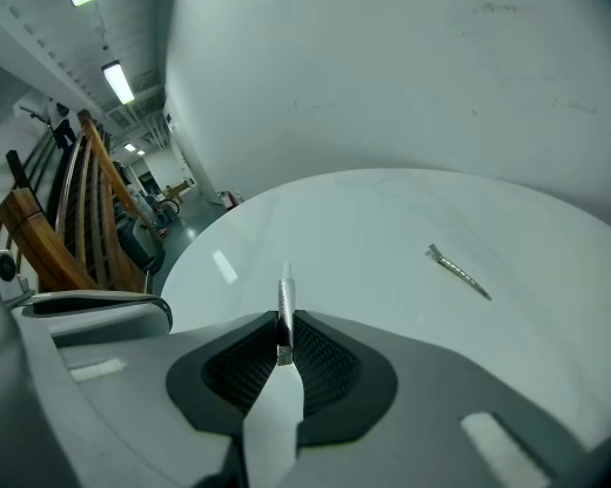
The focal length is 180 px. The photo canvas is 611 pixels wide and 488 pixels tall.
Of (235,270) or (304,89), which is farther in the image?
(304,89)

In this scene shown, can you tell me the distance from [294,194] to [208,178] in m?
2.510

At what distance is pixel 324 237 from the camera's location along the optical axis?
270 millimetres

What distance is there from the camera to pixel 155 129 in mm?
2647

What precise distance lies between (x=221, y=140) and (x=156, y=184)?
3.578 meters

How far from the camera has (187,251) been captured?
35.5cm

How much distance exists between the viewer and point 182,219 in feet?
9.382

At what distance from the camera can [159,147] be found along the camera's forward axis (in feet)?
9.479

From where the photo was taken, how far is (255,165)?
0.977m

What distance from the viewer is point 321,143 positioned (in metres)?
0.529

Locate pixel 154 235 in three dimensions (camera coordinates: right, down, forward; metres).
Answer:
(-2.099, -0.087, 1.977)

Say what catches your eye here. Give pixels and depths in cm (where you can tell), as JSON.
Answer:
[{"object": "table", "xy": [384, 217], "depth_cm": 26.6}, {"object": "hair clip", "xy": [286, 307]}]

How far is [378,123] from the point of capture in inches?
14.08

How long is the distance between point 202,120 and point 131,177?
11.480ft

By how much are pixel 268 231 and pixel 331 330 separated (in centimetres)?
26.4

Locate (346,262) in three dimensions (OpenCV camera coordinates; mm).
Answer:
(51, 23, 221)

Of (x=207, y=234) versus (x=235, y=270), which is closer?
(x=235, y=270)

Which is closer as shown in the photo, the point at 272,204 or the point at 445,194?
the point at 445,194
